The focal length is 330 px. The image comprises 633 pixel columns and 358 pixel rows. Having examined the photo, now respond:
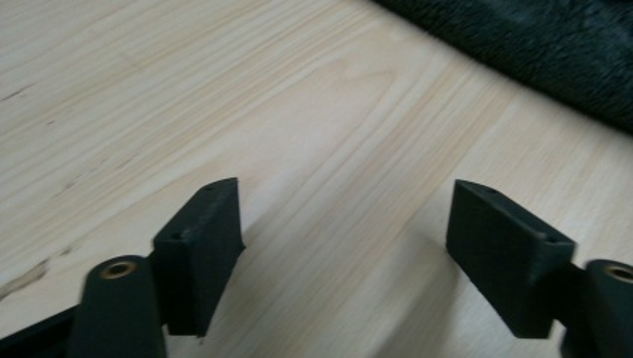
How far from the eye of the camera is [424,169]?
12.3 cm

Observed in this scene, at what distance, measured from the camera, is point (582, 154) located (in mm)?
129

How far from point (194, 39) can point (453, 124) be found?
12.7 cm

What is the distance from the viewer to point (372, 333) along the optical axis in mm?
94

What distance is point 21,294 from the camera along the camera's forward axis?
3.81 inches

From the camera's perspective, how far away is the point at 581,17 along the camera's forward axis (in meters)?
0.129

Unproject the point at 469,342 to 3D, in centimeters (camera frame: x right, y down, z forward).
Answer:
(4.4, 4.8, 9.4)

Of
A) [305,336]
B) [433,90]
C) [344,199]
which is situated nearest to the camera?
[305,336]

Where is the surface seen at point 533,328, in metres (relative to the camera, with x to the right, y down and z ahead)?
(0.046, 0.031, 0.067)

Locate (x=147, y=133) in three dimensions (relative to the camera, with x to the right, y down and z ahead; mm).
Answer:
(-67, -18, 128)

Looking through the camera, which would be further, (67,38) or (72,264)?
(67,38)

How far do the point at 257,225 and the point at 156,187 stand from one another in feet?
0.133

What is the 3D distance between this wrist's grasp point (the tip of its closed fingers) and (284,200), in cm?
2.1

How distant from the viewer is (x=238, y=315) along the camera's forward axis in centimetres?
9.6

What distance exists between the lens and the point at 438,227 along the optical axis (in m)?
0.111

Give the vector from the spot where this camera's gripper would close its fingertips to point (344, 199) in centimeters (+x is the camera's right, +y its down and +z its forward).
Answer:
(0.0, 0.0, 0.2)

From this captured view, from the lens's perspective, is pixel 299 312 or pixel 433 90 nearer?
pixel 299 312

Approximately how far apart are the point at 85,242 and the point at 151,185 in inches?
1.06

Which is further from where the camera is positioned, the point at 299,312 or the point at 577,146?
the point at 577,146

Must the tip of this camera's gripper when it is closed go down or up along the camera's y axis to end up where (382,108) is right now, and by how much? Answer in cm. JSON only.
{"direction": "up", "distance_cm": 3.8}

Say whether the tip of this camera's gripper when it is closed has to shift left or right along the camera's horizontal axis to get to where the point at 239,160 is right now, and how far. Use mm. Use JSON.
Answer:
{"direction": "left", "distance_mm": 39}

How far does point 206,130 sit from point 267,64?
0.044 metres

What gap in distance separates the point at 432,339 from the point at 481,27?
135 millimetres

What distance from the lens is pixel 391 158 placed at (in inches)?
4.93

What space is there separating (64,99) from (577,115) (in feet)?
0.720

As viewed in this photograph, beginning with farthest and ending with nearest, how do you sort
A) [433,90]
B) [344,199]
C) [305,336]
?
[433,90]
[344,199]
[305,336]

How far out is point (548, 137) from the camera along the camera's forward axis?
0.132 metres
